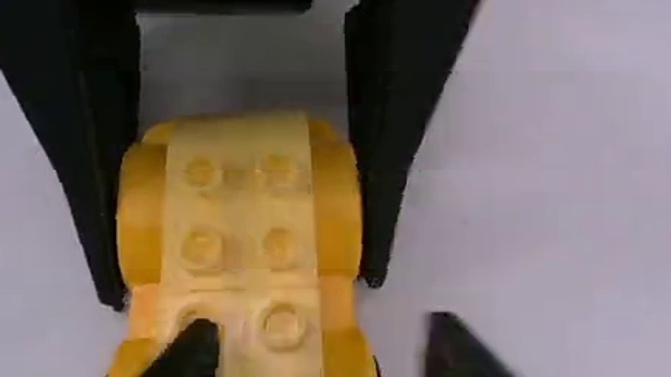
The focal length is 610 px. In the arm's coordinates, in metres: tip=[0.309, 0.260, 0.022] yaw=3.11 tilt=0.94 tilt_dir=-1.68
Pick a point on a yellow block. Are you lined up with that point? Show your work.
Yellow block: pixel (238, 209)
Where the gripper would land if lowered vertically: (315, 364)
Offset right in the image ≈ -0.016 m
Offset up in the image ≈ 0.031 m
Image right, in the arm's axes = (cos(yaw), sin(yaw)) = (cos(3.11), sin(3.11)) = (-1.000, 0.032)
Image up, in the arm's axes = (-sin(yaw), cos(yaw)) = (-0.032, -1.000)
Move = offset right × image right + offset up × image up = -0.016 × (-1.000, 0.032) + 0.031 × (-0.032, -1.000) = (0.015, -0.032) m
Target = tip + move = (0.309, 0.260) + (0.015, -0.032) = (0.324, 0.228) m
Length of the move = √(0.015² + (-0.032)²) = 0.035 m
Lined up (within 0.02 m)? 0.035 ≥ 0.02, so no
